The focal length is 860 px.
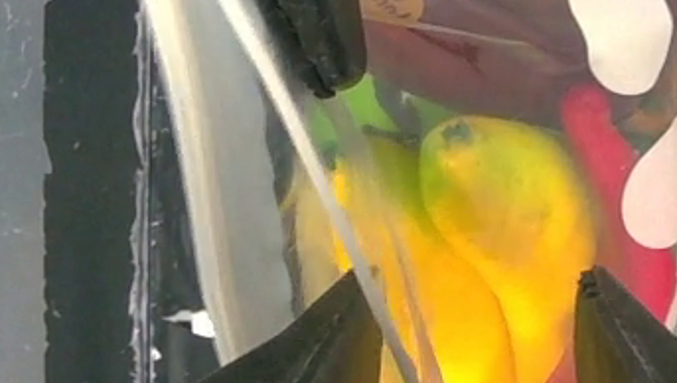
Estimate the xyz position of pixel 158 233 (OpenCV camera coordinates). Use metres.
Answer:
(-0.081, 0.019, 0.417)

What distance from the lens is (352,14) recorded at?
11.0cm

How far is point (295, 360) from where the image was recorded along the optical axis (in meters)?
0.10

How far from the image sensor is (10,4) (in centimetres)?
43.6

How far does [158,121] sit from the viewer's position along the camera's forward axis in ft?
1.35

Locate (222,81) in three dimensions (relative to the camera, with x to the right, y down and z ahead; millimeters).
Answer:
(-11, -11, 86)

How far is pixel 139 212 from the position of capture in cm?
41.8

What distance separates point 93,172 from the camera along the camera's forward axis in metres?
0.42

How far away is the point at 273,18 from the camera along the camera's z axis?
4.25 inches

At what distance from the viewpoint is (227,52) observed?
0.08m

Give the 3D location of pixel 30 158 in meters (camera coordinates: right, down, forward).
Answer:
(-0.144, -0.016, 0.439)

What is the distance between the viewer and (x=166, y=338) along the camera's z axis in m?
0.42
